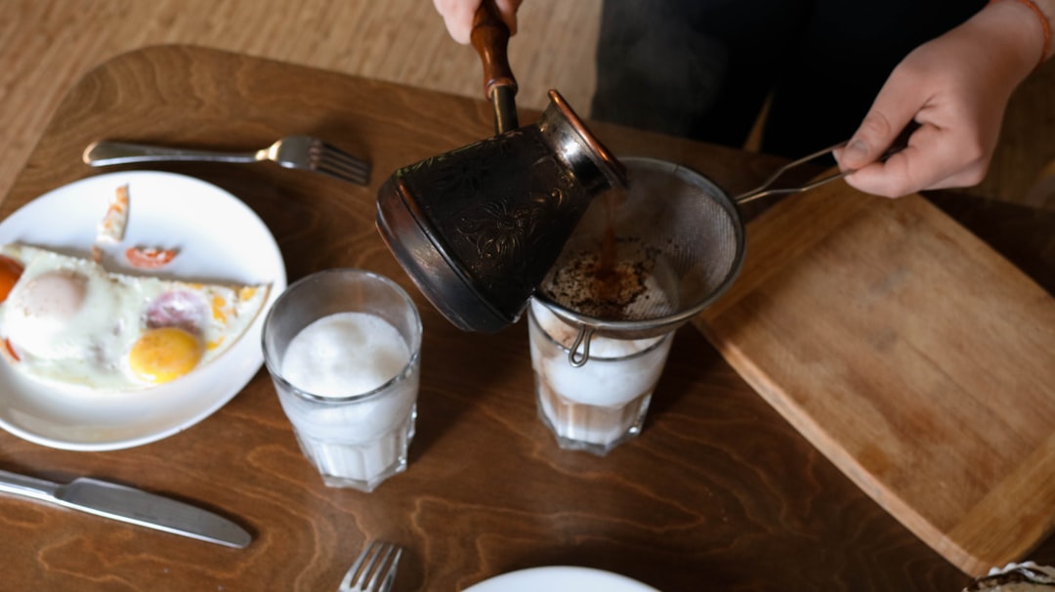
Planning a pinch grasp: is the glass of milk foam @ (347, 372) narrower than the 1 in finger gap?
No.
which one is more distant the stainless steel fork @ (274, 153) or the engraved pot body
Looks like the stainless steel fork.
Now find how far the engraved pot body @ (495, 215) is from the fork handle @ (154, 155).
Around 13.0 in, point to point.
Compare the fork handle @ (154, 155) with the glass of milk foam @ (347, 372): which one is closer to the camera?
The glass of milk foam, I think.
